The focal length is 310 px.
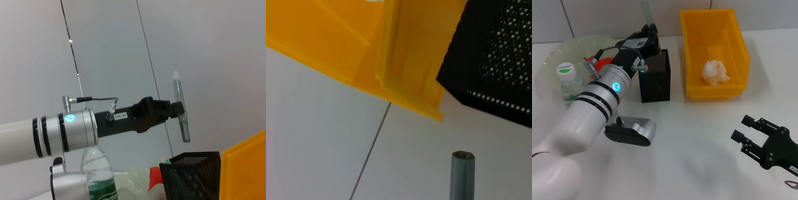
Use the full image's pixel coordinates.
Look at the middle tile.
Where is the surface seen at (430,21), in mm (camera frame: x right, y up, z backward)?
(24, 61, -241)

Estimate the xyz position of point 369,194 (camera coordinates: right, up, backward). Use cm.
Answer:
(-4.1, -13.1, -42.8)

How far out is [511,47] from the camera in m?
0.15

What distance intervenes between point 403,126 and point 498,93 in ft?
0.96

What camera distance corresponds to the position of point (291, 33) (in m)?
0.28

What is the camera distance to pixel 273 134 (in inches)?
20.23

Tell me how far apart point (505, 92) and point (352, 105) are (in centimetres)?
34.5

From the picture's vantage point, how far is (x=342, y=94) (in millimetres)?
480

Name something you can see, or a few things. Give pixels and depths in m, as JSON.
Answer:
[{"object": "pen holder", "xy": [509, 50], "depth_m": 0.149}]

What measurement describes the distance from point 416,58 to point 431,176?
21.2cm

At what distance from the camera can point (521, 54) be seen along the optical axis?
147mm

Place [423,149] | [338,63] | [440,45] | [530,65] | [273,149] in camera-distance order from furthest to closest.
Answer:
1. [273,149]
2. [423,149]
3. [338,63]
4. [440,45]
5. [530,65]

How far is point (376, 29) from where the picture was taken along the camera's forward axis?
403mm

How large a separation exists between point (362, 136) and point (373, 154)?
0.03m

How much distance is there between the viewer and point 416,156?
41.6 cm

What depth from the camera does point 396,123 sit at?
0.44m

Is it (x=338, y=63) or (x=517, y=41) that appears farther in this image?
(x=338, y=63)

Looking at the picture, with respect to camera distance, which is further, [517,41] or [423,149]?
[423,149]
